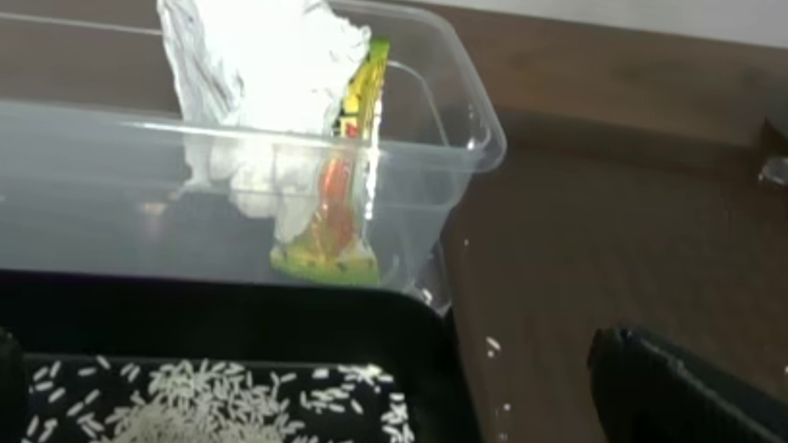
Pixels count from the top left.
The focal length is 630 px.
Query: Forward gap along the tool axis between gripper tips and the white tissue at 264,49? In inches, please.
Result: about 9.0 inches
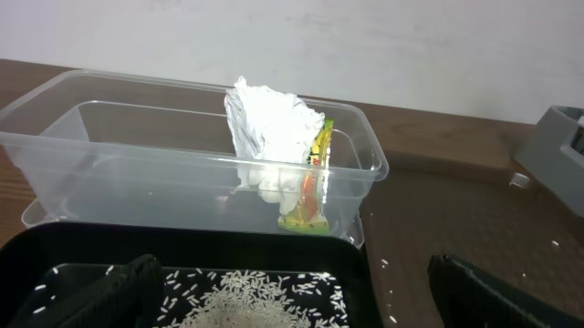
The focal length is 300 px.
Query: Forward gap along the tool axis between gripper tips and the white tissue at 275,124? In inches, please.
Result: about 9.0 inches
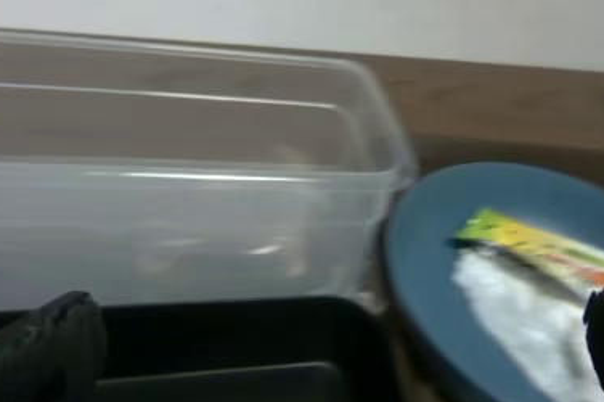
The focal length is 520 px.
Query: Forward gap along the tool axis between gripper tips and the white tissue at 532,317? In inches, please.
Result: about 5.8 inches
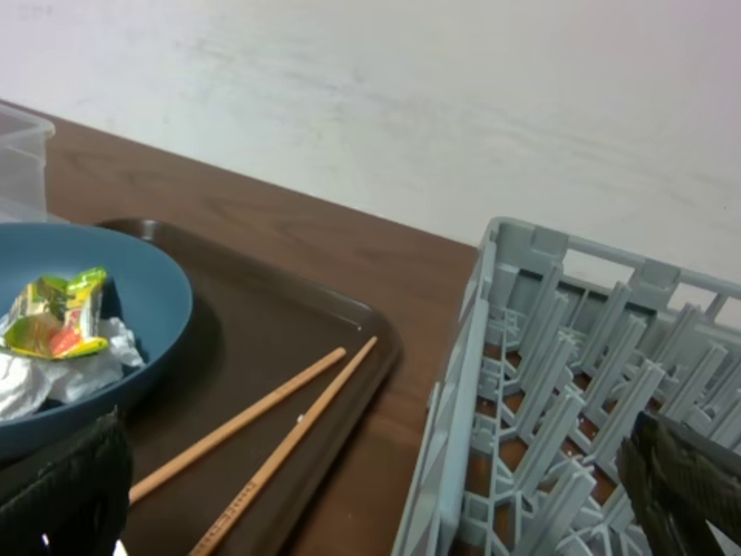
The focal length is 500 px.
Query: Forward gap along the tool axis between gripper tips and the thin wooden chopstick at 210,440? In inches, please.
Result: about 5.8 inches
